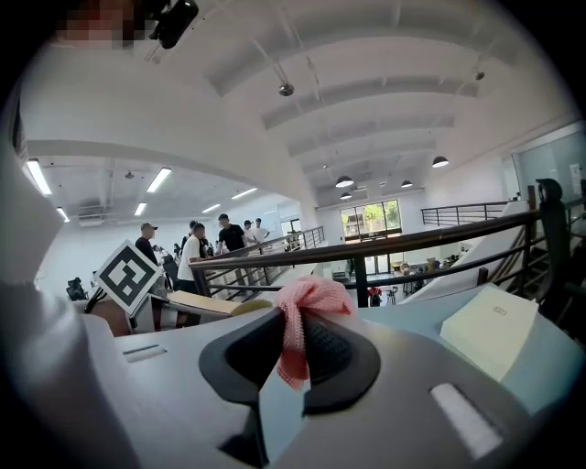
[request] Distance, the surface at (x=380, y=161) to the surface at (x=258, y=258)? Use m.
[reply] Between the surface at (x=380, y=161) and the surface at (x=258, y=258), the distance is 7.32 meters.
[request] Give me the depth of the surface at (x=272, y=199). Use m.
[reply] The surface at (x=272, y=199) lies at roughly 5.90 meters from the camera.
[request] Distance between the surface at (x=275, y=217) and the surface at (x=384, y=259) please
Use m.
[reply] The estimated distance from the surface at (x=384, y=259) to the surface at (x=275, y=217) is 7.06 meters.
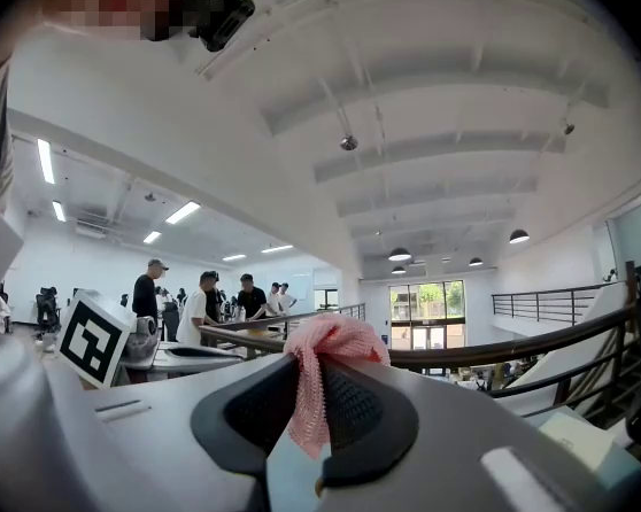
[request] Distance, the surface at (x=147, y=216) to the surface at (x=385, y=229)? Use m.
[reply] Between the surface at (x=147, y=216) and the surface at (x=385, y=229), the distance is 8.05 meters.
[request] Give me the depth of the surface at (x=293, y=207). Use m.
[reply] The surface at (x=293, y=207) lies at roughly 2.89 meters from the camera.
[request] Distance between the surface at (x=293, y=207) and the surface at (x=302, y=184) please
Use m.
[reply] The estimated distance from the surface at (x=302, y=184) to the surface at (x=293, y=207) is 0.69 meters.
